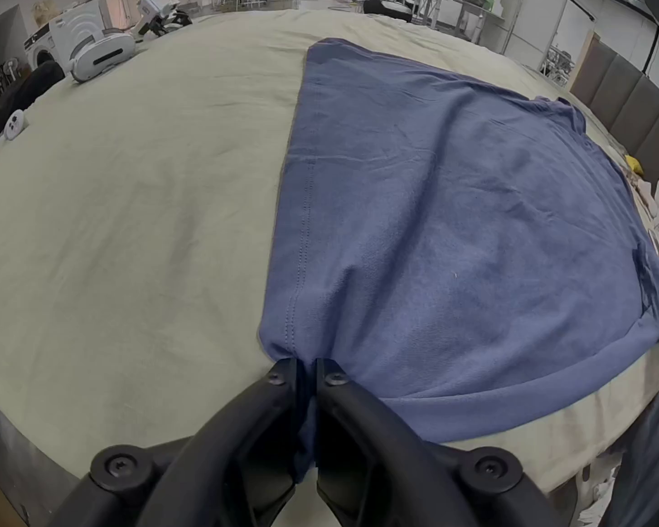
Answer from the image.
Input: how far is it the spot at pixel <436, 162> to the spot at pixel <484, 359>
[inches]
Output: About 6.0 in
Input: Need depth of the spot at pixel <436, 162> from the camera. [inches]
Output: About 7.5 in
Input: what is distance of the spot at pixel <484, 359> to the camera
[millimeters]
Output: About 127 mm
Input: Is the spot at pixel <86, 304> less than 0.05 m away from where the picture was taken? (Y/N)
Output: N
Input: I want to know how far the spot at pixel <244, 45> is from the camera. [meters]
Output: About 0.321 m
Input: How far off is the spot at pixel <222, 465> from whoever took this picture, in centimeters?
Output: About 4.6 cm
